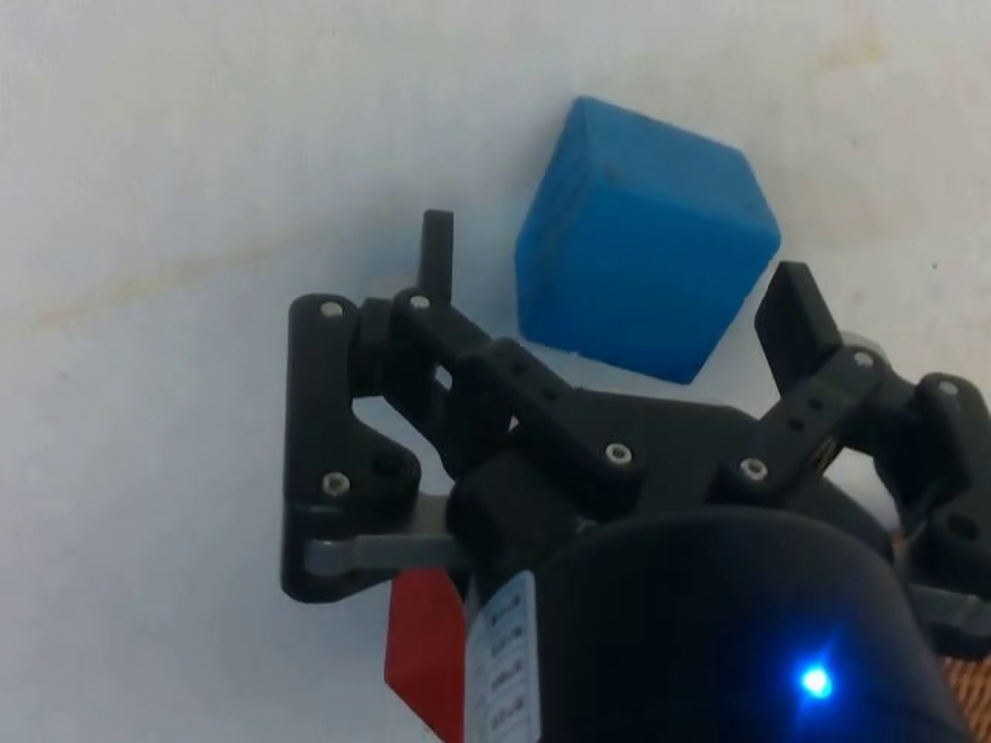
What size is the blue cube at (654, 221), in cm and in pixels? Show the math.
Actual size: about 6.6 cm
Edge pixels: (604, 361), (688, 131)
Size in pixels = sqrt((688 - 604)^2 + (361 - 131)^2) = 245 px
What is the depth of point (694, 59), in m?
0.25
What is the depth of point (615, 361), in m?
0.24
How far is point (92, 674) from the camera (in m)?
0.40
